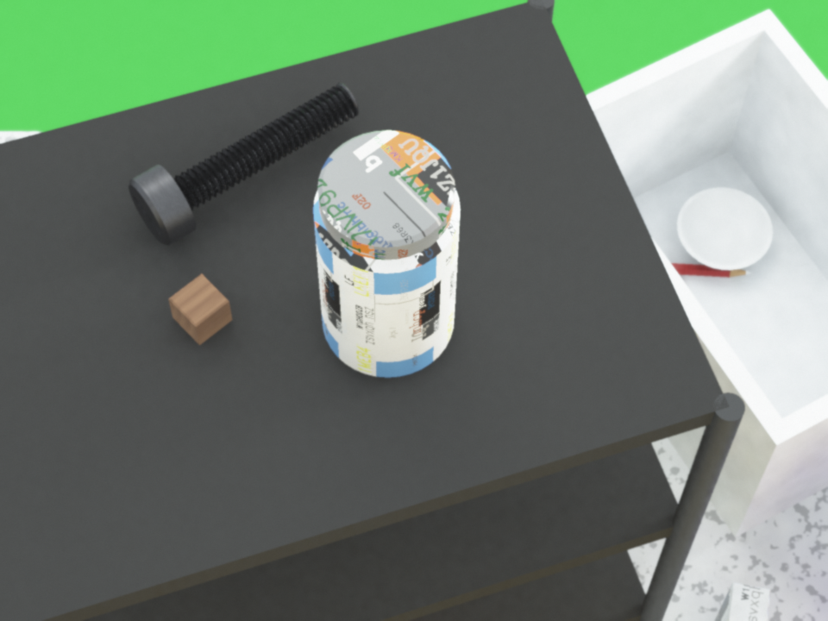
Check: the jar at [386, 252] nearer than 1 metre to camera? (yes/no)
Yes
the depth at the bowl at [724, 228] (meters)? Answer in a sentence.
In camera coordinates, the bowl at [724, 228] has a depth of 1.47 metres.
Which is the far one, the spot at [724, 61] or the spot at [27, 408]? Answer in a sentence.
Of the spot at [724, 61] and the spot at [27, 408], the one farther from the camera is the spot at [724, 61].
